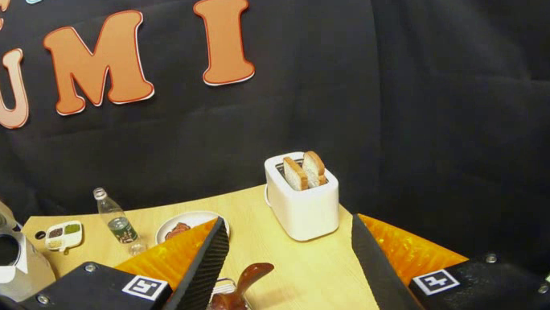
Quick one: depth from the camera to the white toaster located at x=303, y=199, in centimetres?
50.0
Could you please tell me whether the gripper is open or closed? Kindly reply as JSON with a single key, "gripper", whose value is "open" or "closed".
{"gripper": "open"}
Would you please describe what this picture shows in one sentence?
A gripper with black and orange fingers reaches toward a light wooden table holding a white toaster with two slices of bread, a plate of food, a clear bottle and other items, in front of a black backdrop with large orange letters.
